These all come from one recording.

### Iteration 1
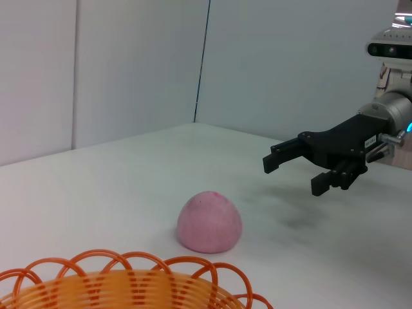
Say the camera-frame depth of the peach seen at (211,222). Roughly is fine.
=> 35cm.

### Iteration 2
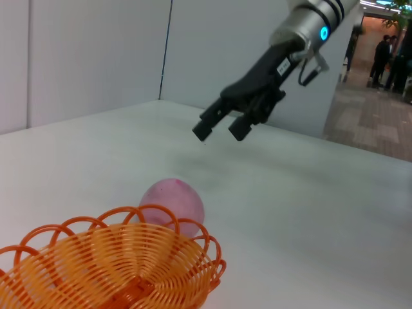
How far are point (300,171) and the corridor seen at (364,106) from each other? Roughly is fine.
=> 298cm.

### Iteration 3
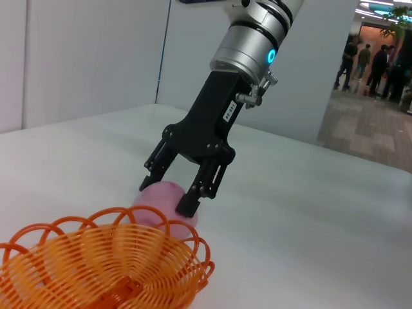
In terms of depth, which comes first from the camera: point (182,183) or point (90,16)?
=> Point (182,183).

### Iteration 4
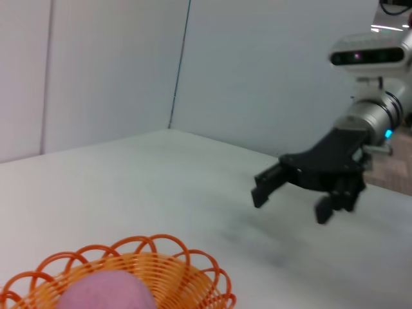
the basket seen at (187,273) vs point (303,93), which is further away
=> Point (303,93).
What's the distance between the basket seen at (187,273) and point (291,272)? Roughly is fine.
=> 13cm.
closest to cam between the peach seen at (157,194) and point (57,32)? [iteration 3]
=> The peach seen at (157,194).
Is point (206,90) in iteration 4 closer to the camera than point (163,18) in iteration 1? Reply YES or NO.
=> NO.
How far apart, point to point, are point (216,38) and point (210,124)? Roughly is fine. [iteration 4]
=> 18cm.
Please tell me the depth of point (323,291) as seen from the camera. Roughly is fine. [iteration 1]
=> 33cm.
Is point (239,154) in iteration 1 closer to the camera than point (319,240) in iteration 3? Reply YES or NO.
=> NO.
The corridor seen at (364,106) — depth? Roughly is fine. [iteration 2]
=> 328cm.
